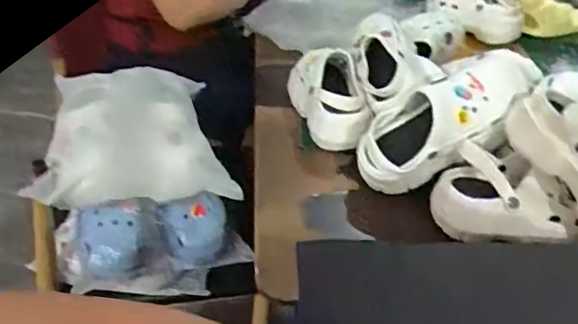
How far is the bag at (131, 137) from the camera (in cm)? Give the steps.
Edge pixels: (18, 194), (235, 182)
Actual size ≈ 34.9 cm
Apparent size = sqrt((235 - 18)^2 + (194 - 182)^2) = 217 px
Focal length ≈ 570 px
Depth = focal length * actual size / apparent size = 570 * 34.9 / 217 = 91.7 cm
